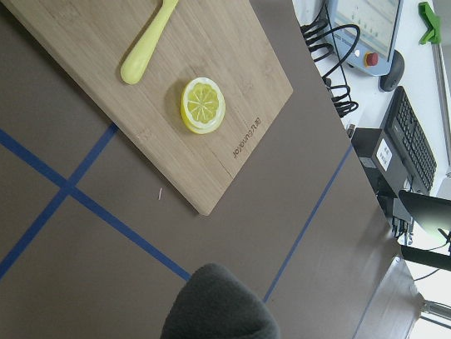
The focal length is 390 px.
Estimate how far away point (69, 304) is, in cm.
41.0
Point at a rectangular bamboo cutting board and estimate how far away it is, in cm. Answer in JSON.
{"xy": [246, 75], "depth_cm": 51.0}
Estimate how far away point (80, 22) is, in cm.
35.3
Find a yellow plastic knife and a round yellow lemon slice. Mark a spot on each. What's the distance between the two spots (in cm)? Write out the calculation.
Yellow plastic knife: at (147, 47), depth ≈ 39.5 cm
Round yellow lemon slice: at (202, 105), depth ≈ 44.4 cm
Difference across the image ≈ 7.1 cm
Depth difference = 44.4 − 39.5 = 4.9 cm
Distance = √(difference across the image² + depth difference²) = √(7.1² + 4.9²) = 8.6 cm
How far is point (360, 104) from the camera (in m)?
0.951
